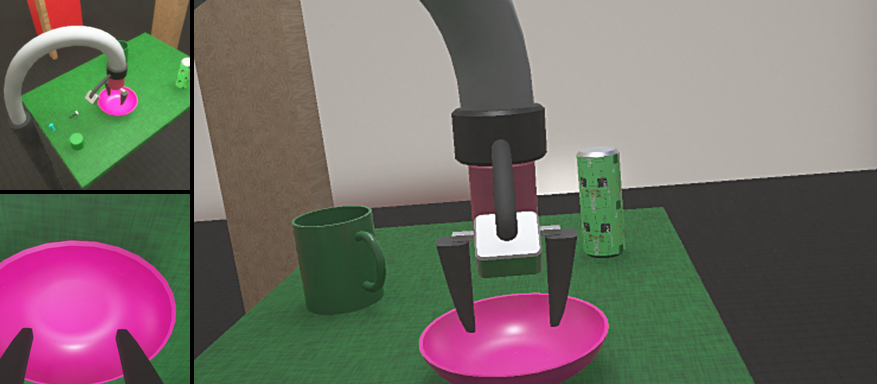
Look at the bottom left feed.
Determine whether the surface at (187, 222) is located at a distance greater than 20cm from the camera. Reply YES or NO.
NO.

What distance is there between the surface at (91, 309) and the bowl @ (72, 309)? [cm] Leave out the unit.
1.8

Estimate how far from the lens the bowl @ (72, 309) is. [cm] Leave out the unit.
18.4

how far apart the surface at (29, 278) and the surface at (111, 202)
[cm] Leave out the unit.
8.3

